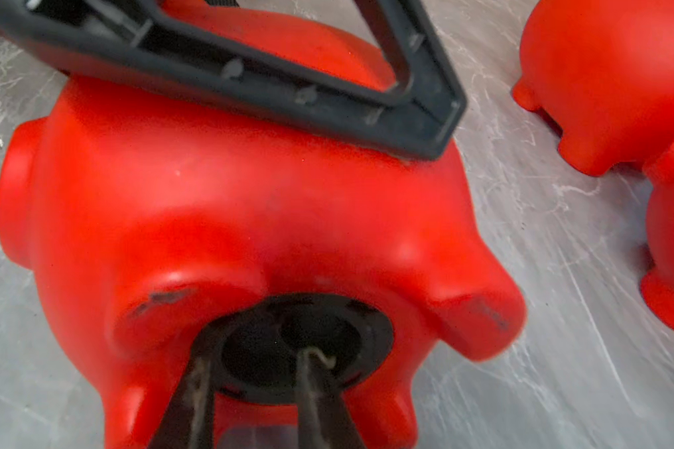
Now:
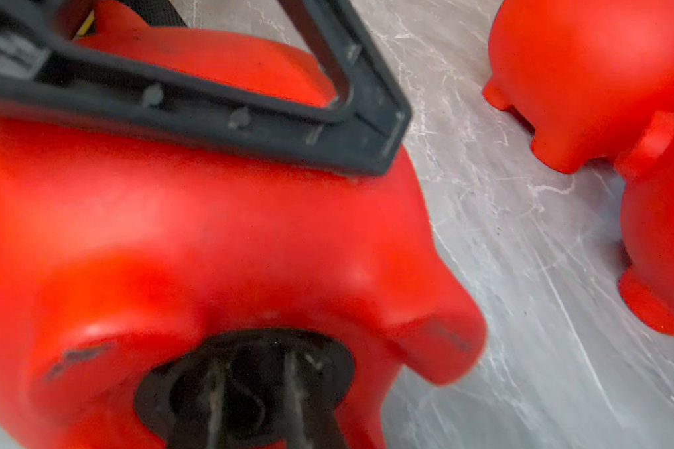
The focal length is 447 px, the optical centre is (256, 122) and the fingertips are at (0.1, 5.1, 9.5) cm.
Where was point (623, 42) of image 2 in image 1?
[660, 48]
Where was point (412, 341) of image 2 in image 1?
[455, 317]
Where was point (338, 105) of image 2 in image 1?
[398, 90]
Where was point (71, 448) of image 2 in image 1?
[133, 386]
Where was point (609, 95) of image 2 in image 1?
[642, 100]
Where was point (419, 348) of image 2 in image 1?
[460, 324]
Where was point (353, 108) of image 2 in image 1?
[412, 94]
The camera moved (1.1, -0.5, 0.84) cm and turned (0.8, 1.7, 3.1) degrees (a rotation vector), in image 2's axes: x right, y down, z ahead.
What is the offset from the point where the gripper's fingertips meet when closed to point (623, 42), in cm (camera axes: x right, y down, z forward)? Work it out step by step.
Match in image 1: (660, 48)
Lens distortion: small
With the camera's turn undone = (660, 48) rotated by (-0.8, -1.7, -3.1) degrees = (631, 35)
Shift in x = 631 - 623 = 8 px, too small to triangulate
Depth ~ 21.9 cm
Right of the camera ~ 18.1 cm
Down from the camera ~ -3.7 cm
From the fingertips = (right, down, depth) - fingertips = (18.1, -3.7, 21.9) - (0.1, 5.1, 9.5) = (18.0, -8.8, 12.4) cm
Between the fingers? no
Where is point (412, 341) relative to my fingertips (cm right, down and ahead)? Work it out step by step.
Match in image 1: (455, 317)
Lens distortion: small
With the camera's turn undone = (455, 317) rotated by (-0.8, -1.7, -3.1) degrees = (451, 311)
Shift in x = 451 - 412 = 39 px
Pixels from centre = 451 - 256 = 195 px
Depth = (focal length * move right - pixels from centre * move ahead) / shift = (447 * 1.1 - 195 * 0.84) / 39 = (491.7 - 163.8) / 39 = 327.9 / 39 = 8.4 cm
Right of the camera ~ 3.0 cm
Down from the camera ~ 3.9 cm
From the fingertips = (right, down, depth) - fingertips = (3.0, 3.9, 8.4) - (0.1, 5.1, 9.5) = (2.9, -1.2, -1.1) cm
Between the fingers? maybe
